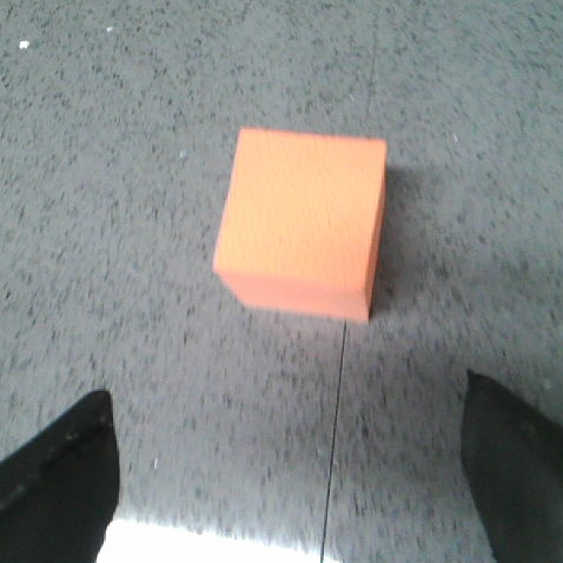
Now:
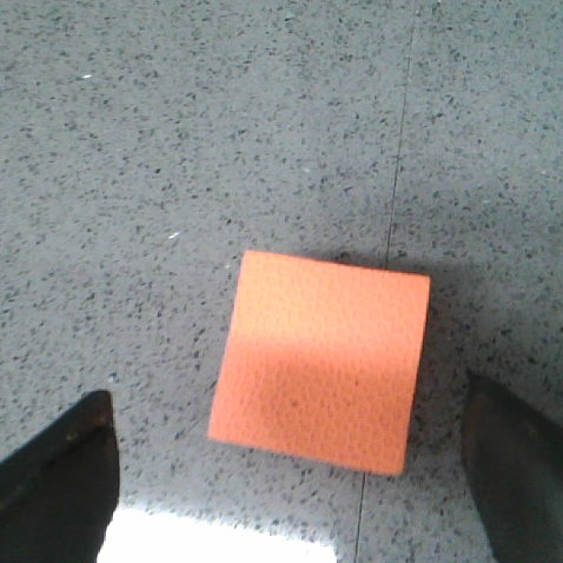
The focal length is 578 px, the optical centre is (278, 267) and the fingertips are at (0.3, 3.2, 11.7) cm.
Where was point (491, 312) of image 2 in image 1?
[448, 203]
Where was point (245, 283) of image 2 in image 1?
[241, 153]
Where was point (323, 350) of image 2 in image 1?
[303, 199]
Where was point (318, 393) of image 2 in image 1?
[299, 233]
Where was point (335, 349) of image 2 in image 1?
[312, 198]
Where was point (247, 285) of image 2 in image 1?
[243, 154]
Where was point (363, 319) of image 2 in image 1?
[334, 175]
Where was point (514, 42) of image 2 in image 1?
out of view
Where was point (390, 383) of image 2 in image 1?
[356, 223]
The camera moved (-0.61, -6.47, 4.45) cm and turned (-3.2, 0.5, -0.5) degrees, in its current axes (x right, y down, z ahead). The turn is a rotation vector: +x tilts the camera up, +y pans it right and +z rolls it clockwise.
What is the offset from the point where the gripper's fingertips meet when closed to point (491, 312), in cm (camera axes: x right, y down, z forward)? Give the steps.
Match in image 1: (448, 203)
Lens distortion: small
With the camera's turn undone = (448, 203) rotated by (3.2, -0.5, 0.5) degrees = (445, 172)
Shift in y = 172 - 312 = -140 px
Pixels from centre = 172 - 267 = -95 px
Depth = (focal length * move down - pixels from centre * move ahead) / shift = (578 * (-6.47) - (-95) * 4.45) / (-140) = (-3739.66 - (-422.75)) / (-140) = -3316.91 / (-140) = 23.7 cm
Right of the camera = (x - centre x) * depth / focal length = (491 - 278) * 23.7 / 578 = 8.7 cm
Down from the camera = (y - centre y) * depth / focal length = (312 - 267) * 23.7 / 578 = 1.8 cm
Offset = (right, down, depth) - fingertips = (8.7, 1.8, 23.7) - (0.3, 3.2, 11.7) = (8.4, -1.4, 12.0) cm
Would closing now pinch that exact spot? no
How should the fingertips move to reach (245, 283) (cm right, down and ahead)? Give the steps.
Match in image 1: (241, 153)
Lens distortion: small
With the camera's turn undone = (241, 153) rotated by (3.2, -0.5, 0.5) degrees = (237, 119)
Shift in y = 119 - 283 = -164 px
Pixels from centre = 119 - 267 = -148 px
Depth = (focal length * move down - pixels from centre * move ahead) / shift = (578 * (-6.47) - (-148) * 4.45) / (-164) = (-3739.66 - (-658.6)) / (-164) = -3081.06 / (-164) = 18.8 cm
Right of the camera = (x - centre x) * depth / focal length = (245 - 278) * 18.8 / 578 = -1.1 cm
Down from the camera = (y - centre y) * depth / focal length = (283 - 267) * 18.8 / 578 = 0.5 cm
Offset = (right, down, depth) - fingertips = (-1.1, 0.5, 18.8) - (0.3, 3.2, 11.7) = (-1.4, -2.7, 7.1) cm
Would closing now pinch that exact spot? no
